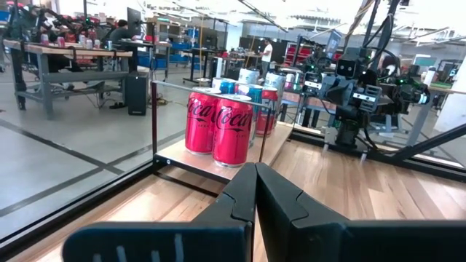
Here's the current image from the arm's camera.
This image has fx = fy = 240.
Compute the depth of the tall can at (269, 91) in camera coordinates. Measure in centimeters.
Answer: 56.6 cm
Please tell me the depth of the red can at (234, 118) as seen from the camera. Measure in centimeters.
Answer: 39.8 cm
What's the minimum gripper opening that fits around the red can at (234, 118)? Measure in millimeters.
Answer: 61 mm
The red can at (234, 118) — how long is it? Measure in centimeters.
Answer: 11.6 cm
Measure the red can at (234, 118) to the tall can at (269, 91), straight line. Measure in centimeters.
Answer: 20.2 cm
